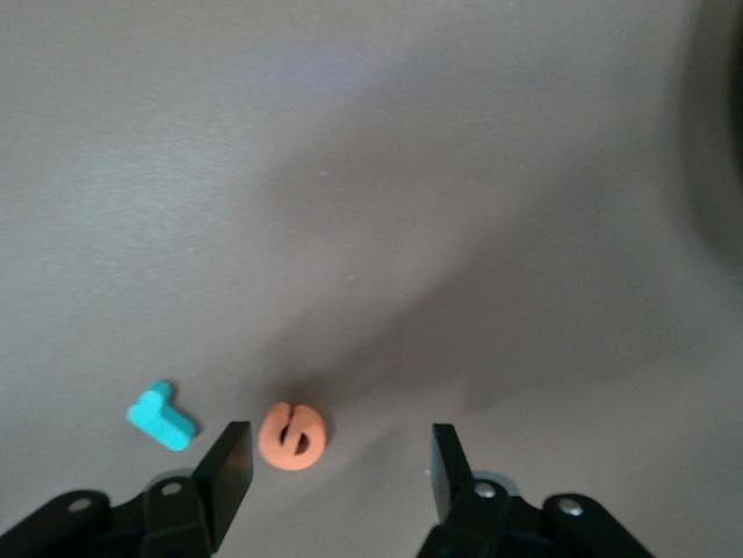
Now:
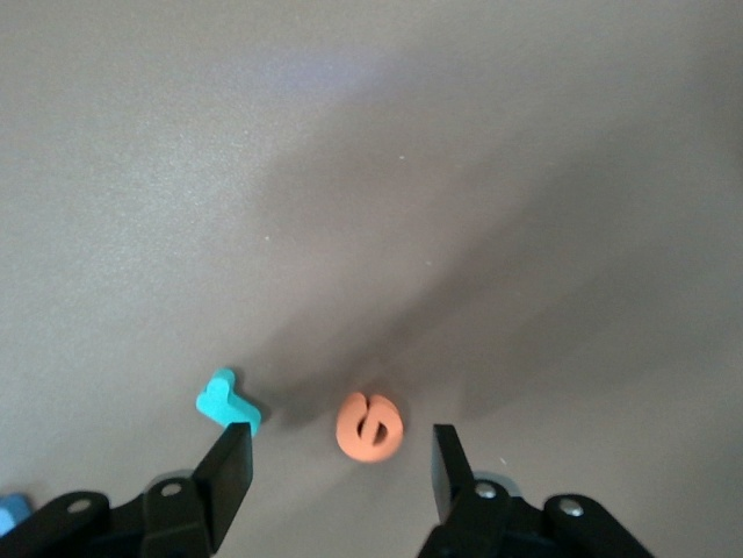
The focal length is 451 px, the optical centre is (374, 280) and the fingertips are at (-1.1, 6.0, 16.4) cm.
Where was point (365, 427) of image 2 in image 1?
[288, 437]
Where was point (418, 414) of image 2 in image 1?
[342, 424]
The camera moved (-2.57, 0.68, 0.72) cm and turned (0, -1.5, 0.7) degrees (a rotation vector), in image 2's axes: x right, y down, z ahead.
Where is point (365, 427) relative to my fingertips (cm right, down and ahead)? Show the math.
In image 1: (288, 437)
Lens distortion: small
Without the rotation = (288, 437) rotated by (0, 1.5, -0.7) degrees = (302, 437)
Shift in x = 302 − 365 = -63 px
Pixels from centre = 302 − 374 = -72 px
Depth = (focal length × move right − pixels from centre × move ahead) ÷ shift = (451 × (-2.57) − (-72) × 0.72) ÷ (-63) = (-1159.07 − (-51.84)) ÷ (-63) = -1107.23 ÷ (-63) = 17.6 cm
Right of the camera = (x − centre x) × depth ÷ focal length = (365 − 374) × 17.6 ÷ 451 = -0.4 cm
Down from the camera = (y − centre y) × depth ÷ focal length = (427 − 280) × 17.6 ÷ 451 = 5.7 cm
Offset = (right, down, depth) − fingertips = (-0.4, 5.7, 17.6) − (-1.1, 6.0, 16.4) = (0.7, -0.3, 1.2) cm
Would closing now pinch that exact spot? maybe
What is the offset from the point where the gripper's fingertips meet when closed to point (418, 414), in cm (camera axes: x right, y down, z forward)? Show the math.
In image 1: (342, 424)
Lens distortion: small
Without the rotation = (342, 424) rotated by (0, 1.5, -0.7) degrees = (356, 424)
Shift in x = 356 − 418 = -62 px
Pixels from centre = 356 − 374 = -18 px
Depth = (focal length × move right − pixels from centre × move ahead) ÷ shift = (451 × (-2.57) − (-18) × 0.72) ÷ (-62) = (-1159.07 − (-12.96)) ÷ (-62) = -1146.11 ÷ (-62) = 18.5 cm
Right of the camera = (x − centre x) × depth ÷ focal length = (418 − 374) × 18.5 ÷ 451 = 1.8 cm
Down from the camera = (y − centre y) × depth ÷ focal length = (414 − 280) × 18.5 ÷ 451 = 5.5 cm
Offset = (right, down, depth) − fingertips = (1.8, 5.5, 18.5) − (-1.1, 6.0, 16.4) = (2.9, -0.5, 2.1) cm
Would closing now pinch that exact spot? no
